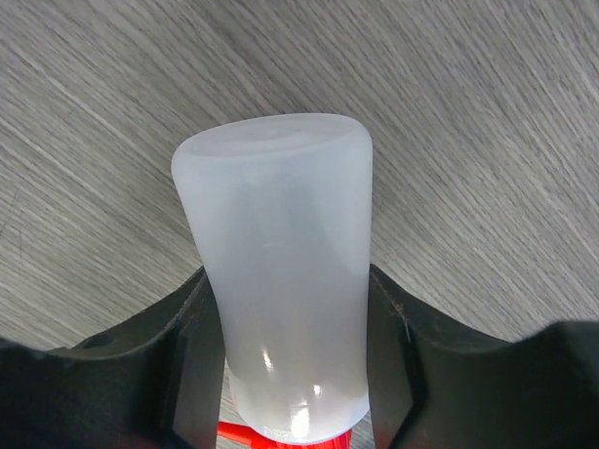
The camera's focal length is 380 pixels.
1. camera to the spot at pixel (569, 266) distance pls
175 mm
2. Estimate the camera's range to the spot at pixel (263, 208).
96 mm
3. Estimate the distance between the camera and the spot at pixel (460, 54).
135 mm
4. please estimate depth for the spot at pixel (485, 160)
151 mm
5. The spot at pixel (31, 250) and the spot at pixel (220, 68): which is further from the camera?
the spot at pixel (31, 250)
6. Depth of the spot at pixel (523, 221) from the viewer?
164 mm
